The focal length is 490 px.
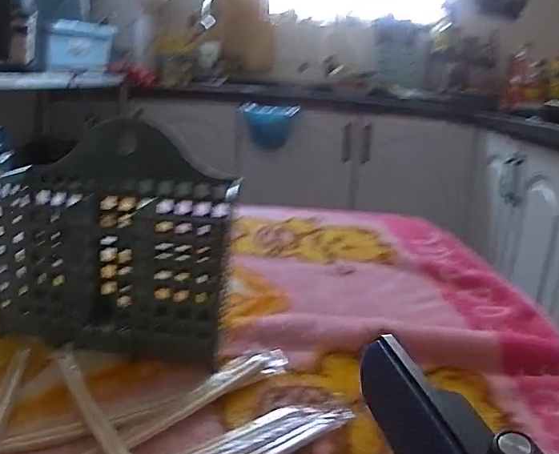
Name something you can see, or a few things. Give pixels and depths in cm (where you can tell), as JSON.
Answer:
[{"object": "pink cartoon blanket", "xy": [448, 319]}, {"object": "dark green perforated utensil holder", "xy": [106, 255], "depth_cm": 31.5}]

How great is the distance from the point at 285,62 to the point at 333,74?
29.0 cm

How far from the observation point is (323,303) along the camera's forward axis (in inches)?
17.77

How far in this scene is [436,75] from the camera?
195.7 cm

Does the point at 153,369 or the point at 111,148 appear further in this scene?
the point at 111,148

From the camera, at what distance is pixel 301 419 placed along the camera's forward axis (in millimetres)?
284

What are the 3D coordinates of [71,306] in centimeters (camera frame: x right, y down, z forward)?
(-14.4, 5.7, 32.0)

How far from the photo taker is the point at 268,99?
5.328ft

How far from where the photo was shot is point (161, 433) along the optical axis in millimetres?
259

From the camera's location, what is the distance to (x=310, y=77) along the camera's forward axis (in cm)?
214.1

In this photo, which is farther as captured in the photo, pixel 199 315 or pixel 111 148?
pixel 111 148

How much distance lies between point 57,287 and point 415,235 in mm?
519

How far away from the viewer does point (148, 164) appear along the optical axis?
14.27 inches

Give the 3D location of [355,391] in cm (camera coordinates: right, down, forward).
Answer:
(5.5, 11.1, 32.3)

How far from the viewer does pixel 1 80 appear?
1.010 meters

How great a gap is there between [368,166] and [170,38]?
3.805 ft

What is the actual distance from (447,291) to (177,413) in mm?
330

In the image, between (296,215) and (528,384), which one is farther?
(296,215)
